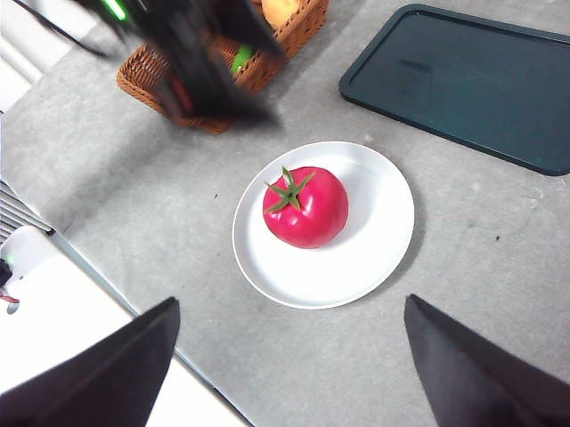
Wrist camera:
With respect to the fingertips, the tomato at (x=305, y=204) shows up on the right side of the frame.
The dark tray at (x=482, y=84) lies, in relation to the tomato at (x=305, y=204), on the right side of it in the image.
Considering only the image's vertical axis, the way the dark tray at (x=482, y=84) lies from the white plate at (x=327, y=276) is up.
Carrying the dark tray at (x=482, y=84) to the white plate at (x=327, y=276) means a horizontal move to the left in the frame.
Looking at the image, the tomato at (x=305, y=204) is positioned relative to the dark tray at (x=482, y=84) in this vertical direction: down.
